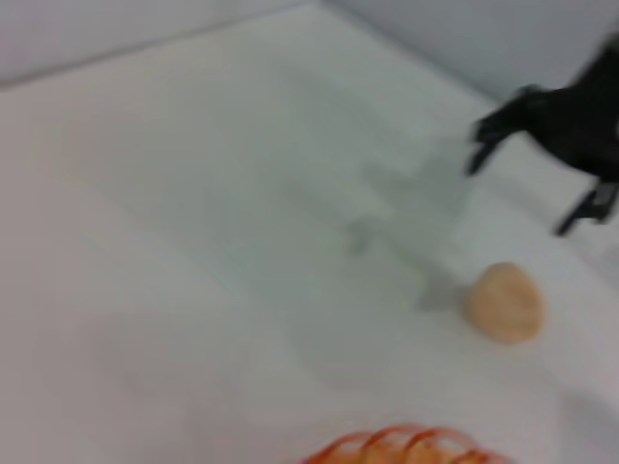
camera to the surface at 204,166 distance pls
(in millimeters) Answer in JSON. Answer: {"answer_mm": 479}
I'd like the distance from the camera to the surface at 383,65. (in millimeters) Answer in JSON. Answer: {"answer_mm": 787}
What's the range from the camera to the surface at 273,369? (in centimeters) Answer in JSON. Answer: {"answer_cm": 36.8}
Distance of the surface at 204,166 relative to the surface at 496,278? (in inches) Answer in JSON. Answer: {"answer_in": 10.1}
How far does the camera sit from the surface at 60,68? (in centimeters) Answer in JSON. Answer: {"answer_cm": 49.6}
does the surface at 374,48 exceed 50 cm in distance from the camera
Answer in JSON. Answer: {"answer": true}
